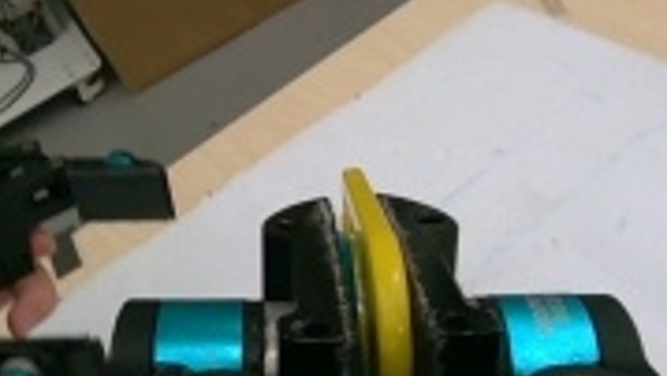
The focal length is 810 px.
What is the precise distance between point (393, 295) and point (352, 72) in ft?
1.858

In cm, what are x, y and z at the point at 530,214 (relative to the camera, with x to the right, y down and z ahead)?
(10.8, 1.5, 45.9)

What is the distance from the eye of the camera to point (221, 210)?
545mm

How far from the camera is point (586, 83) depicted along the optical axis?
1.724ft

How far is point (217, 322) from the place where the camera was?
88 mm

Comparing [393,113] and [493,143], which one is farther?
[393,113]

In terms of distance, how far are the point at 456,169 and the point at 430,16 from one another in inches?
8.22

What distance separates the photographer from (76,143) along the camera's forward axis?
1950 millimetres

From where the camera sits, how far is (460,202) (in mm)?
481

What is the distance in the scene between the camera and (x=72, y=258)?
1.830 feet

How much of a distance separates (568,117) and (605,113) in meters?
0.021

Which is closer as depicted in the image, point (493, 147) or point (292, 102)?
point (493, 147)

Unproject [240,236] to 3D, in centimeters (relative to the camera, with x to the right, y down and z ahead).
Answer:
(-6.1, 3.2, 52.0)

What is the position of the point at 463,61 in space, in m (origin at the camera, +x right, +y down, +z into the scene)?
(0.090, -0.088, 0.580)

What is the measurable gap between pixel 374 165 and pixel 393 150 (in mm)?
17

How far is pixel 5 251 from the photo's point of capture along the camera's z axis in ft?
0.964

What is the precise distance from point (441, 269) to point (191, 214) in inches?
18.46

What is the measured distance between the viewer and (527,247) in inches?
17.45

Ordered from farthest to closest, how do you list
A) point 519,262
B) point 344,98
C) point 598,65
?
point 344,98 > point 598,65 > point 519,262

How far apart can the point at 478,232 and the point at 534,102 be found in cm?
11.2

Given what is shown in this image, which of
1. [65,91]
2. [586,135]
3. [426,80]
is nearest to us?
[586,135]

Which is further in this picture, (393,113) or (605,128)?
(393,113)

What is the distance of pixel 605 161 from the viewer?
47.1 centimetres
